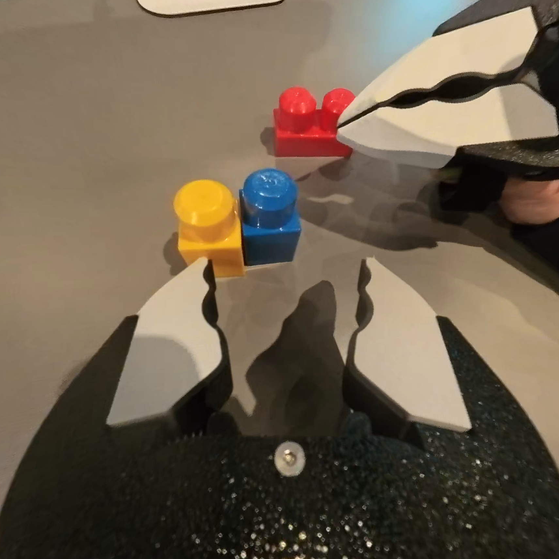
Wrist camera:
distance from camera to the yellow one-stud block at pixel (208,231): 12.2 cm.
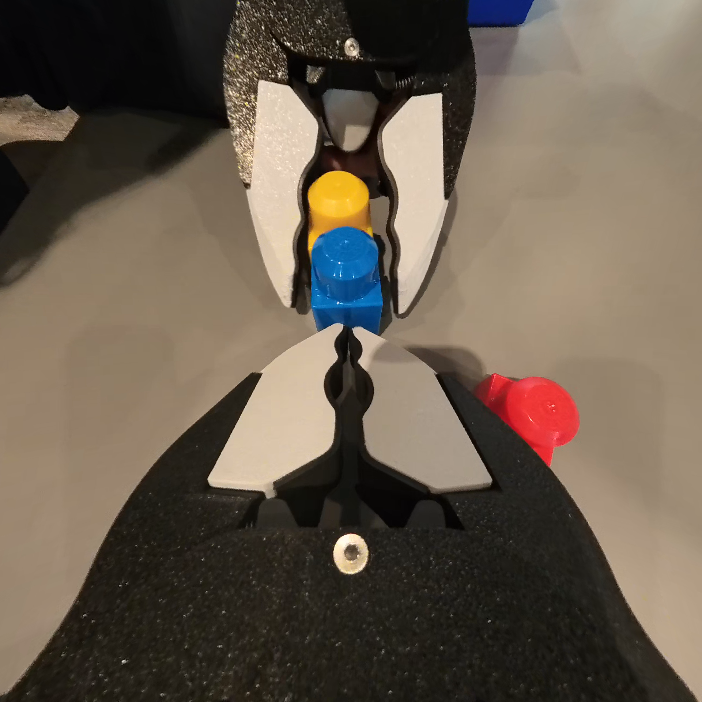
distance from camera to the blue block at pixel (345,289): 11.7 cm.
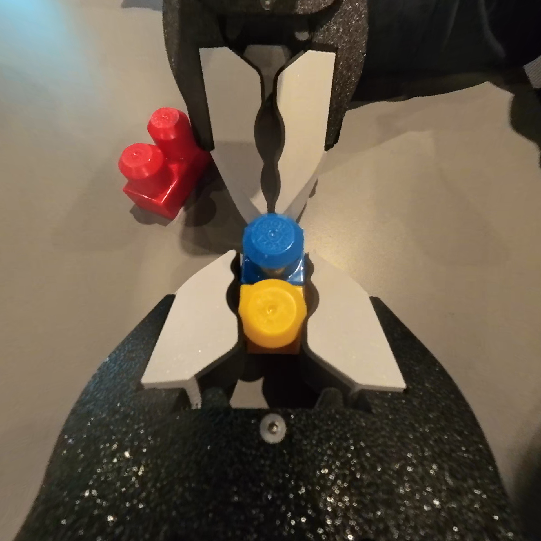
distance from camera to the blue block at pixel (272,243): 9.7 cm.
